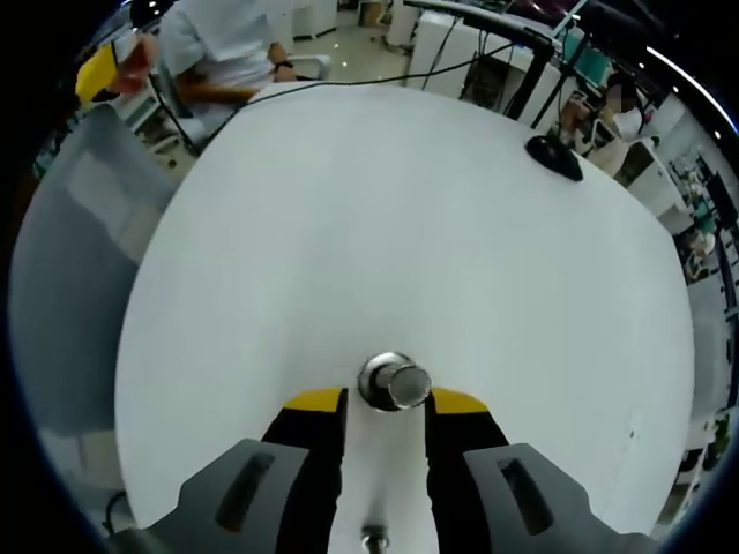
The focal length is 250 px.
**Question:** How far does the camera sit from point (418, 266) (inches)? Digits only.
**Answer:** 7.0

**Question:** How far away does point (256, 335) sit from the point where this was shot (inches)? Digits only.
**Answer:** 5.9

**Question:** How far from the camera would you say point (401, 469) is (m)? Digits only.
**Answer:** 0.126

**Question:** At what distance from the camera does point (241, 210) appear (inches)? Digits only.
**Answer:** 7.3

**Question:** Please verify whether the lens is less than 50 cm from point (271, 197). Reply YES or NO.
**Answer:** YES

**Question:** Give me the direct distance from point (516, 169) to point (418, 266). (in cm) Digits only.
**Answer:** 19.6

